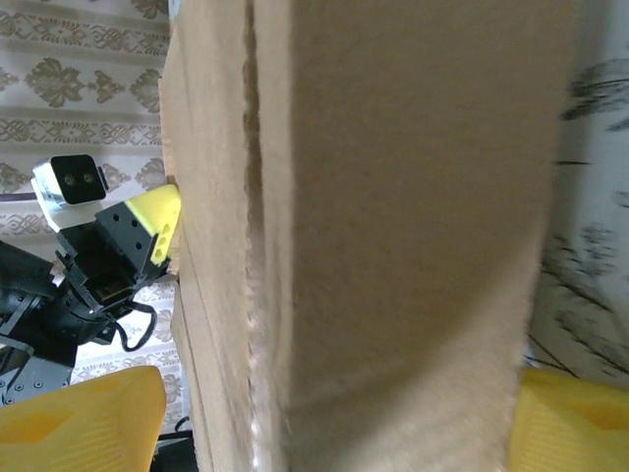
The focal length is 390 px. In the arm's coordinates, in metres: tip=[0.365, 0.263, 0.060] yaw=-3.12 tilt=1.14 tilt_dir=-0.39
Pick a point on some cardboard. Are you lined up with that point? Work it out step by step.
Cardboard: pixel (361, 241)
Going straight down, the gripper lands at: (458, 348)
Error right in the image ~ 0.031 m, after correcting for the viewing angle (in raw pixels, the point is left of the landing spot)
Error up in the image ~ 0.036 m
Image right, in the arm's axes = (cos(yaw), sin(yaw)) = (cos(-3.12), sin(-3.12)) = (-1.000, -0.022)
Image up, in the arm's axes = (-sin(yaw), cos(yaw)) = (0.022, -1.000)
Move = error right * image right + error up * image up = 0.031 * (-1.000, -0.022) + 0.036 * (0.022, -1.000) = (-0.030, -0.037) m
Goal = tip + move = (0.365, 0.263) + (-0.030, -0.037) = (0.335, 0.226) m
Length of the move = sqrt((-0.030)**2 + (-0.037)**2) = 0.048 m
Lined up (within 0.02 m)? 0.048 >= 0.02, so no
